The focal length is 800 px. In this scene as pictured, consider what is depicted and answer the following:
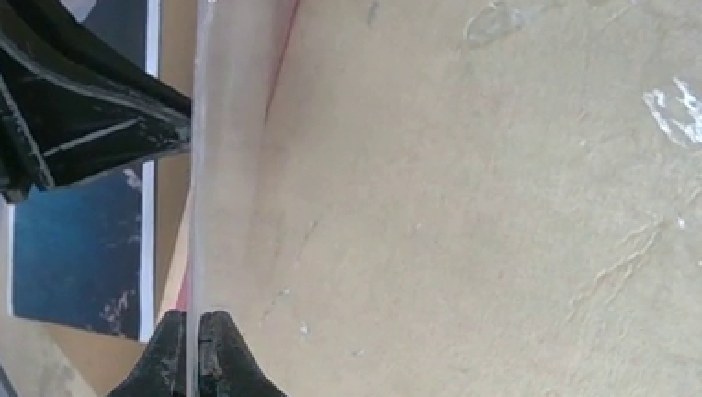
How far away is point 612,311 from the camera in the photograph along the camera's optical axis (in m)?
0.24

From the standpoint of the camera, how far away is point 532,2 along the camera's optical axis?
0.27 m

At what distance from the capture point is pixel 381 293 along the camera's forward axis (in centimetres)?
31.8

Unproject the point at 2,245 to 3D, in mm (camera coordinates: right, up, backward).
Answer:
(-326, -43, -706)

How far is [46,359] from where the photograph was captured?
0.60 metres

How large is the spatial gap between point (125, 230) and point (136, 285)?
0.124ft

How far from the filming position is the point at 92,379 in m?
0.53

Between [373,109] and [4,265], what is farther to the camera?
[4,265]

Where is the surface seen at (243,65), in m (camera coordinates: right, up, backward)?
(-0.054, 0.066, -0.398)

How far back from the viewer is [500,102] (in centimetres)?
28.1

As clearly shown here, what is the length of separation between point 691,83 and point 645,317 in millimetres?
64

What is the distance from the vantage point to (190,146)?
38.6 cm

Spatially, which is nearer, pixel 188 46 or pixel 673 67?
pixel 673 67

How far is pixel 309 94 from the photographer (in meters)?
0.36

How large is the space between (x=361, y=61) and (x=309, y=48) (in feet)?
0.12

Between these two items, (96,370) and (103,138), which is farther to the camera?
(96,370)

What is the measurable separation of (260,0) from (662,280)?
237 millimetres

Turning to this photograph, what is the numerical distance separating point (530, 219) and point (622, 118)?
42 mm

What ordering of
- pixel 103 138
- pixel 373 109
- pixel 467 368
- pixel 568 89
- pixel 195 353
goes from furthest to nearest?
pixel 103 138 > pixel 373 109 > pixel 467 368 > pixel 568 89 > pixel 195 353

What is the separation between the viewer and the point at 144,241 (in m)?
0.47

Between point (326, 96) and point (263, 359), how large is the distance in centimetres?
12.6

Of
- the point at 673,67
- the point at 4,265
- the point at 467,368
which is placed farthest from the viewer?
the point at 4,265

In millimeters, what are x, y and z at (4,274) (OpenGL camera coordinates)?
(-324, -71, -704)
